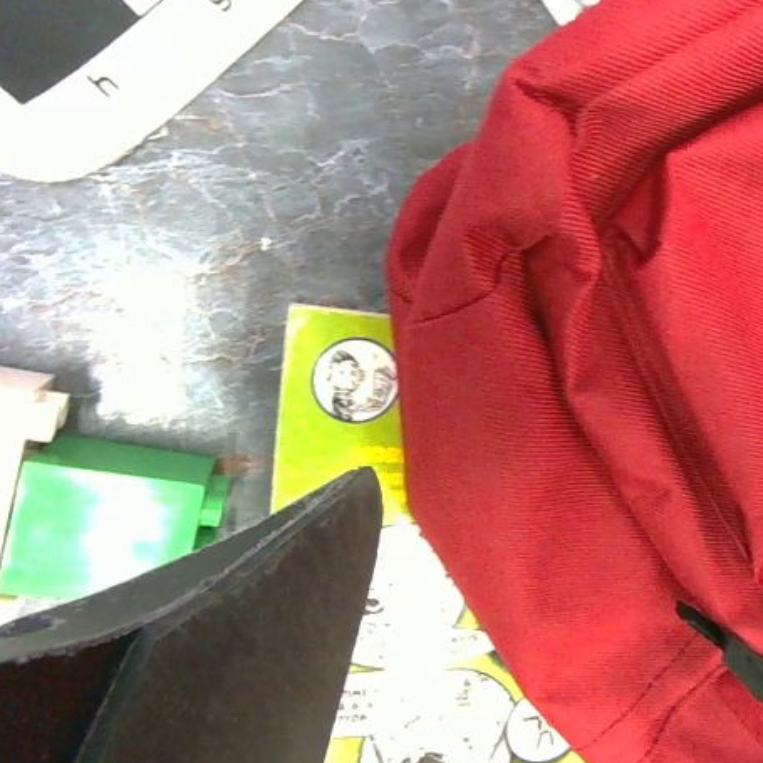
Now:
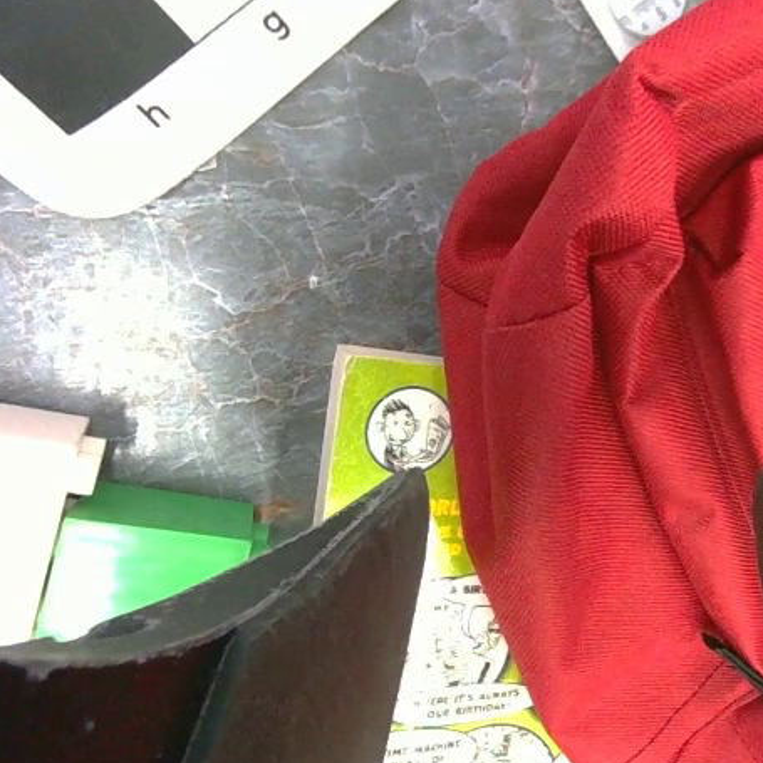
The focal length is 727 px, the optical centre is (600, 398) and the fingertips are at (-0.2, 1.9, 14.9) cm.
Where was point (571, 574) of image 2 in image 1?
[528, 549]
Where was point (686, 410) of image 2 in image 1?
[630, 392]
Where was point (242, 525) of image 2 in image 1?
[202, 476]
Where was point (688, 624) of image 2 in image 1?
[659, 595]
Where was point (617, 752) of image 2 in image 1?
[599, 717]
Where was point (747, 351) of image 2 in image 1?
[683, 336]
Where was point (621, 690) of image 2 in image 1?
[594, 658]
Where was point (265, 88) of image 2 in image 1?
[210, 57]
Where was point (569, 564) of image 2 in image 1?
[524, 539]
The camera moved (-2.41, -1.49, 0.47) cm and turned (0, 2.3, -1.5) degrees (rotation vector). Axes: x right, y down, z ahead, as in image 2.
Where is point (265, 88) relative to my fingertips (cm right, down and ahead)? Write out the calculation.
In image 1: (210, 57)
Lens distortion: small
With the camera's turn undone = (210, 57) rotated by (0, -2.3, 1.5) degrees = (181, 39)
Parallax in x = 181 - 265 = -84 px
Pixels from centre = 181 - 600 = -419 px
Depth = (focal length * move right - pixels from centre * move ahead) / parallax = (727 * (-2.41) - (-419) * 0.47) / (-84) = (-1752.07 - (-196.93)) / (-84) = -1555.14 / (-84) = 18.5 cm
Right of the camera = (x - centre x) * depth / focal length = (265 - 600) * 18.5 / 727 = -8.5 cm
Down from the camera = (y - centre y) * depth / focal length = (88 - 398) * 18.5 / 727 = -7.9 cm
From the fingertips = (right, down, depth) - fingertips = (-8.5, -7.9, 18.5) - (-0.2, 1.9, 14.9) = (-8.3, -9.8, 3.6) cm
Between the fingers? no
